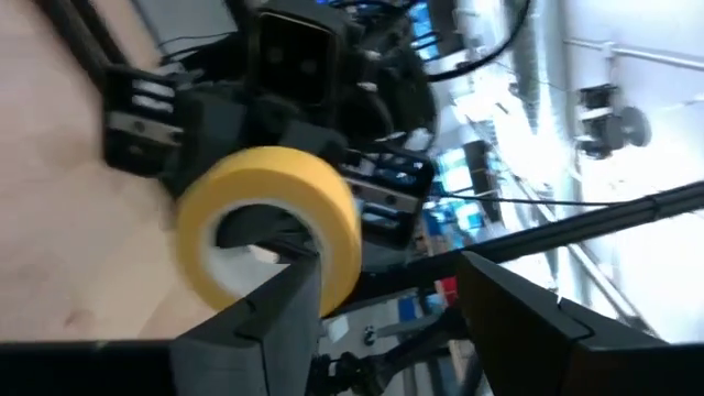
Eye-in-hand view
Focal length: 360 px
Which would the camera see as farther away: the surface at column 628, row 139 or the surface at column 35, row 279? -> surface at column 628, row 139
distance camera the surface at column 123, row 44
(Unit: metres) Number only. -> 0.525
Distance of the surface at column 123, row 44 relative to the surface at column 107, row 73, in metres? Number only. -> 0.437
